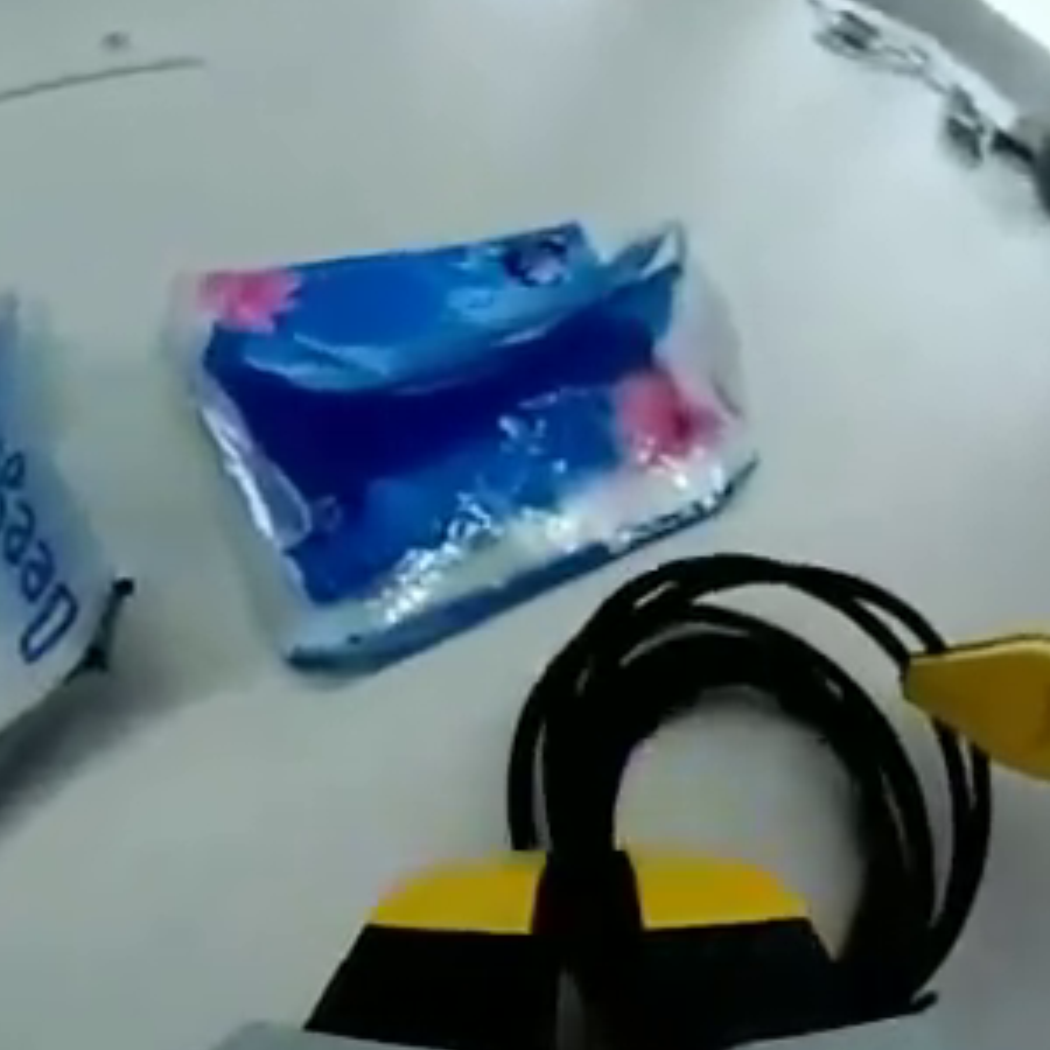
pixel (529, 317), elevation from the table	2.8 cm
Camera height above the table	13.8 cm
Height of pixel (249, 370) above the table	3.6 cm
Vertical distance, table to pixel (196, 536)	0.0 cm
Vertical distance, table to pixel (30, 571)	2.0 cm
